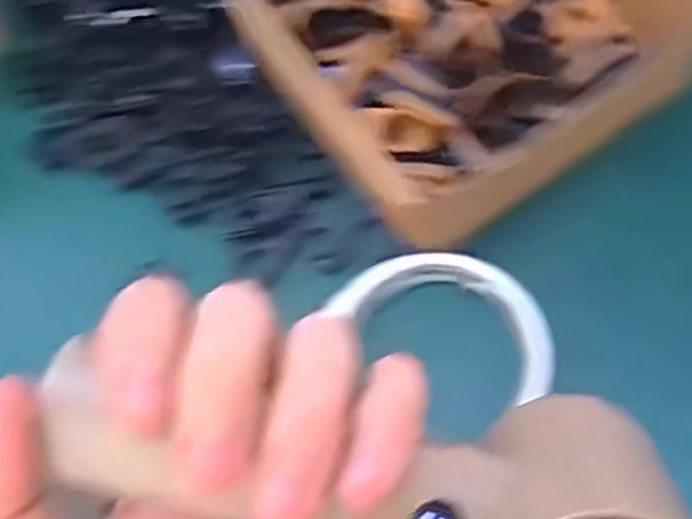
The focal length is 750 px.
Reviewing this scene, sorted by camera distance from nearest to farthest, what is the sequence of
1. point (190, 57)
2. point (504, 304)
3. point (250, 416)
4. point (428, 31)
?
1. point (250, 416)
2. point (504, 304)
3. point (428, 31)
4. point (190, 57)

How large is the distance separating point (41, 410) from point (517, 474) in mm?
109

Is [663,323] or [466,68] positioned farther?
[663,323]

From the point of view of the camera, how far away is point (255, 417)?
0.17 m

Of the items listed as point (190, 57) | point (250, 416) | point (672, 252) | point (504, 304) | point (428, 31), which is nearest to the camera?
point (250, 416)

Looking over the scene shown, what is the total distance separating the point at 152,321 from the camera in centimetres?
18.2

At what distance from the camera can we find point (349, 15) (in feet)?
1.12

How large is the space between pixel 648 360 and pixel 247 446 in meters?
0.37

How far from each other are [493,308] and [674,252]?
0.20 metres

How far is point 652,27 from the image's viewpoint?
1.115 ft

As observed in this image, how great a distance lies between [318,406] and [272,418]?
0.01 m

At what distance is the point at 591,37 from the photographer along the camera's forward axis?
0.34m

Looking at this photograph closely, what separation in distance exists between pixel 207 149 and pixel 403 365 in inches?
8.55

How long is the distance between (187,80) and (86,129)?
0.05 metres

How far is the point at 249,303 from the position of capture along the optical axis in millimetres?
187

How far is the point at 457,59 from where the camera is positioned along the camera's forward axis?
338mm

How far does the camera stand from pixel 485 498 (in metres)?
0.18

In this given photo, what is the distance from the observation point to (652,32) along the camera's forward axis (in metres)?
0.34

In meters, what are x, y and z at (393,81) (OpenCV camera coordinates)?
(0.022, -0.080, 0.335)

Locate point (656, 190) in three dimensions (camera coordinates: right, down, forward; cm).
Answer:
(19.2, -4.3, 43.8)

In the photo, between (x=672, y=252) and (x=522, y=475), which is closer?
(x=522, y=475)

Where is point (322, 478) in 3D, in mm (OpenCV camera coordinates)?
(-4, 48, 169)

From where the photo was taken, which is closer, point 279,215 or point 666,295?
point 279,215
